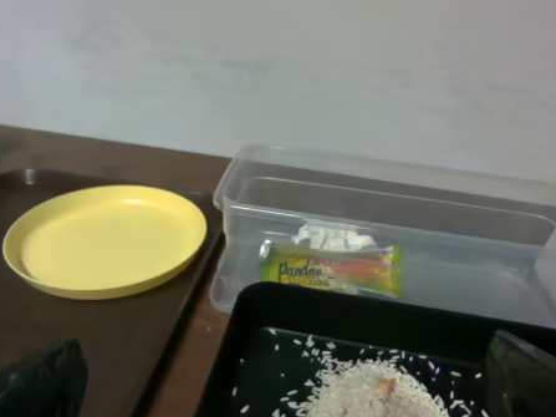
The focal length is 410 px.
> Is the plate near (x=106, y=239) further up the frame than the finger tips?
yes
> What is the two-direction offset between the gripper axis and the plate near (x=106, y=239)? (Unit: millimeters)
172mm to the left, 112mm down
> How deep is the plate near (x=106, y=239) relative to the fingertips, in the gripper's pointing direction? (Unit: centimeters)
28.6cm
